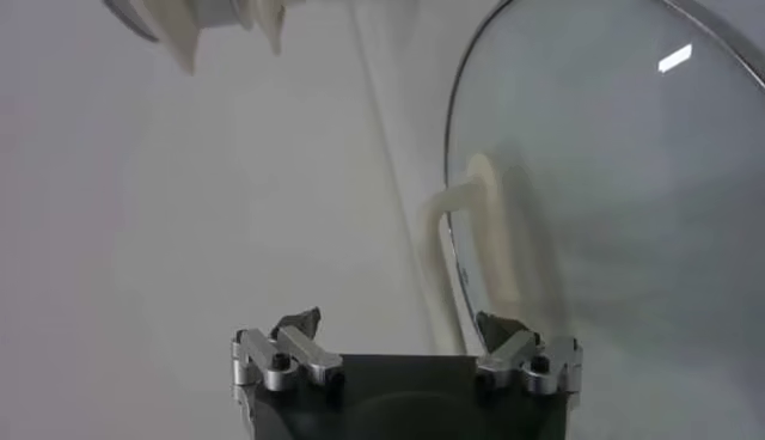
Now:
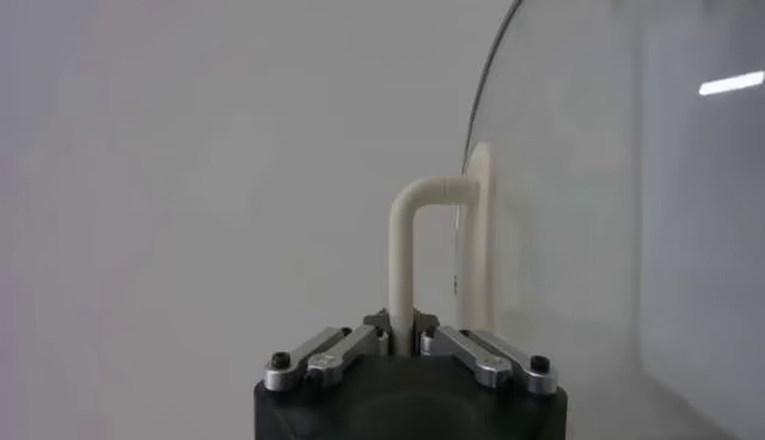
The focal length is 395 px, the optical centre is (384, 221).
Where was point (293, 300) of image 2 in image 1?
[37, 413]
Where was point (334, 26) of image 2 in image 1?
[46, 103]
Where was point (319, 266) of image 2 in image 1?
[67, 361]
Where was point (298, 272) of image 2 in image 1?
[39, 376]
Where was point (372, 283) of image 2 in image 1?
[136, 366]
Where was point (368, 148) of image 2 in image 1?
[107, 220]
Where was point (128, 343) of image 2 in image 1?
out of view
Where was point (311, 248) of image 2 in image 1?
[53, 343]
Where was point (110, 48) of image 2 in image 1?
out of view
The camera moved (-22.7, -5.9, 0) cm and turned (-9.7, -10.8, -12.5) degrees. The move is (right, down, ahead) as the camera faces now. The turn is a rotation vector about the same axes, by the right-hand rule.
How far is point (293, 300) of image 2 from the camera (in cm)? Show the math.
Match in image 1: (37, 413)
Lens distortion: small
Without the rotation = (37, 413) rotated by (9.7, 10.8, 12.5) degrees = (143, 260)
Parallax in x = 143 - 293 = -150 px
Pixels from centre = 143 - 384 = -241 px
Depth = (focal length * move right - pixels from centre * move ahead) / parallax = (395 * (-22.7) - (-241) * 0) / (-150) = (-8966.5 - 0) / (-150) = -8966.5 / (-150) = 59.8 cm
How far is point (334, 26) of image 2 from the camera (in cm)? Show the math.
Match in image 1: (46, 103)
Lens distortion: small
Without the rotation = (46, 103) rotated by (9.7, 10.8, 12.5) degrees = (175, -15)
Parallax in x = 175 - 334 = -159 px
Pixels from centre = 175 - 384 = -209 px
Depth = (focal length * move right - pixels from centre * move ahead) / parallax = (395 * (-22.7) - (-209) * 0) / (-159) = (-8966.5 - 0) / (-159) = -8966.5 / (-159) = 56.4 cm
